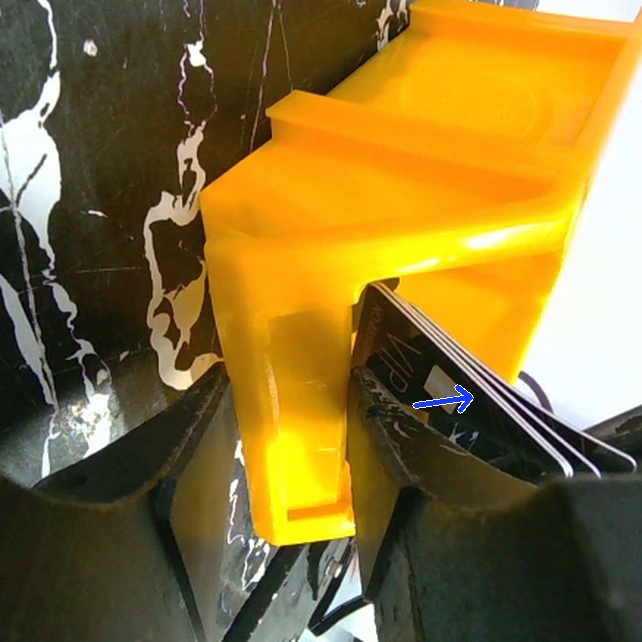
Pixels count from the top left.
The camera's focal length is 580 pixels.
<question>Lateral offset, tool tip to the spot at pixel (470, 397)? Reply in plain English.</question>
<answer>3.7 centimetres to the right, more or less.</answer>
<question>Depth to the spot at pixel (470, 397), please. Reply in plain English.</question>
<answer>Around 11.6 centimetres.</answer>
